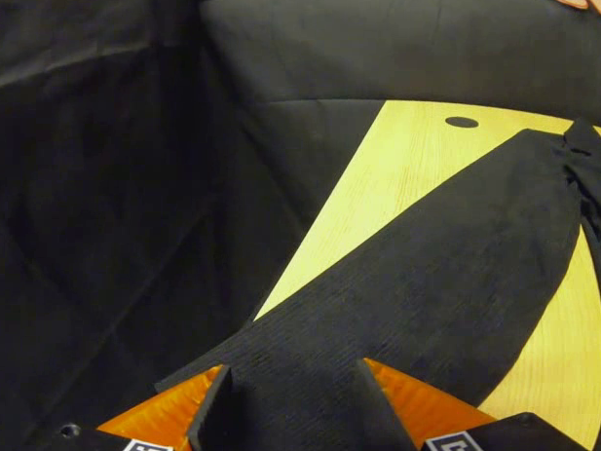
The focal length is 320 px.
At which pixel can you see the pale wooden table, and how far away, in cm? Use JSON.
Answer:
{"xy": [402, 167], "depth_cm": 29.7}

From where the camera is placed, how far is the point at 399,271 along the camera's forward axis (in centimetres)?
17.8

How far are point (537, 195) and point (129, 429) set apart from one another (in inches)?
13.14

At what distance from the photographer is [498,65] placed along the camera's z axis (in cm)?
44.8

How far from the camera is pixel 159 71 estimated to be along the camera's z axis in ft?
1.532

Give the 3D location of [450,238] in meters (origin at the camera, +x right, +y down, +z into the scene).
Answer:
(0.104, 0.009, 0.196)

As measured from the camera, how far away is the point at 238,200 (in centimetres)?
75.6

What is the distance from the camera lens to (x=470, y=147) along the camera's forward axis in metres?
0.325

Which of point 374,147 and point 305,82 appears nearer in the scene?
point 374,147

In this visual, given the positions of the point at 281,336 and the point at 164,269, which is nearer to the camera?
the point at 281,336

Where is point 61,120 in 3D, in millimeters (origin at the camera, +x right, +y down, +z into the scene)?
(-322, -170, 306)

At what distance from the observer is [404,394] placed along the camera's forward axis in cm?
9.2

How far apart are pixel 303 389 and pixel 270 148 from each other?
2.325 ft

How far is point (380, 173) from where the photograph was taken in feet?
0.955

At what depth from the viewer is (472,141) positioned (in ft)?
1.115

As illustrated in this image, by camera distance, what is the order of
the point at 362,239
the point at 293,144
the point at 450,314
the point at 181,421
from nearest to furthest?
the point at 181,421, the point at 450,314, the point at 362,239, the point at 293,144

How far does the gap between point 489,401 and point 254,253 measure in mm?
706

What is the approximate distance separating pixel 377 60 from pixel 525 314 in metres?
0.598
